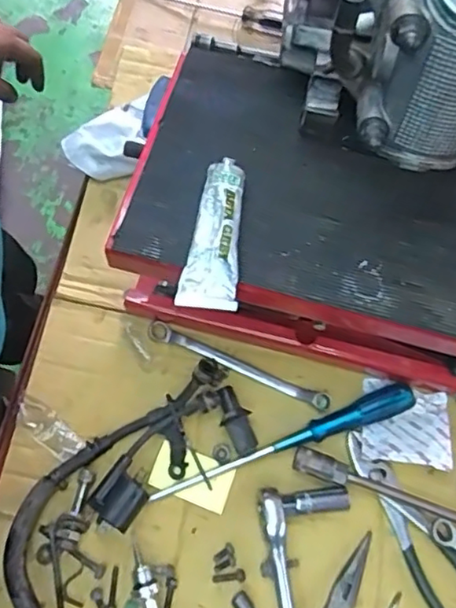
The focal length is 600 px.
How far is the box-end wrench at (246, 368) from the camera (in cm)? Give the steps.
Opposite edges: (149, 327), (329, 405)
Actual span across the line of sight ≈ 19.6 cm
Span in pixels = √((329 - 149)² + (405 - 327)²) = 196 px
Distance from the camera = focal length · actual span / span in pixels = 600 · 19.6 / 196 = 60.0 cm
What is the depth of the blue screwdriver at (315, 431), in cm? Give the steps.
Opposite edges: (155, 500), (413, 390)
Actual span across the line of sight ≈ 26.3 cm
Span in pixels = √((413 - 155)² + (500 - 390)²) = 280 px
Distance from the camera = focal length · actual span / span in pixels = 600 · 26.3 / 280 = 56.4 cm
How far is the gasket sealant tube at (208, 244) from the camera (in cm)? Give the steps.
Opposite edges: (222, 159), (214, 310)
Actual span across the line of sight ≈ 11.9 cm
Span in pixels = √((222 - 214)² + (310 - 159)²) = 151 px
Distance from the camera = focal length · actual span / span in pixels = 600 · 11.9 / 151 = 47.3 cm
